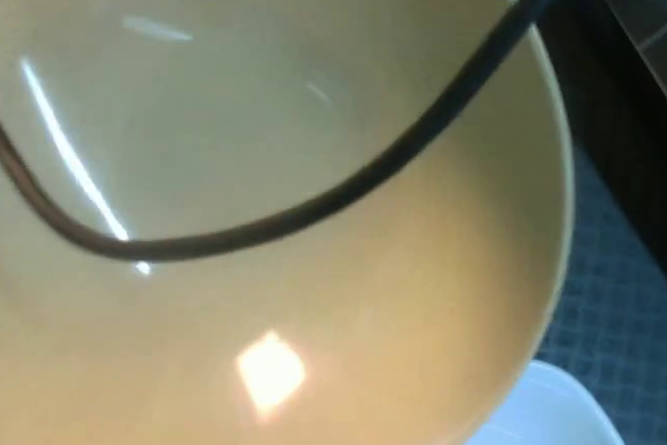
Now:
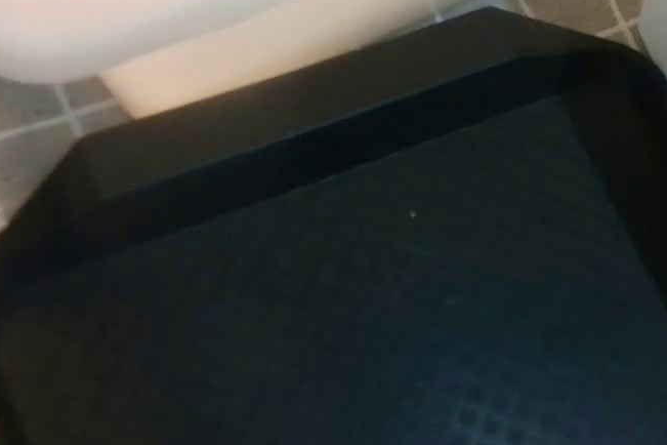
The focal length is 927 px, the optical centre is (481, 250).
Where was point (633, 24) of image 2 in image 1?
out of view
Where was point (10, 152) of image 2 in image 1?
out of view
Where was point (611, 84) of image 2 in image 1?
out of view
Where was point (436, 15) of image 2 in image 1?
out of view
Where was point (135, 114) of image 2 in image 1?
out of view
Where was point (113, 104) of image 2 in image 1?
out of view
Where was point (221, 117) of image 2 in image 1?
out of view
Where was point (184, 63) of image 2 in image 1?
out of view
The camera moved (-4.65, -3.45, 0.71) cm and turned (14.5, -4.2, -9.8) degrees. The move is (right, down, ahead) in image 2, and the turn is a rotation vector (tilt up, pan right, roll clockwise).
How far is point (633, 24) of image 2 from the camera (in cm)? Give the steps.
In image 1: out of view, so can't triangulate
Depth ~ 42.7 cm
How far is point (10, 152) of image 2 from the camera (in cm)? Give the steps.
In image 1: out of view, so can't triangulate
Depth ~ 36.1 cm
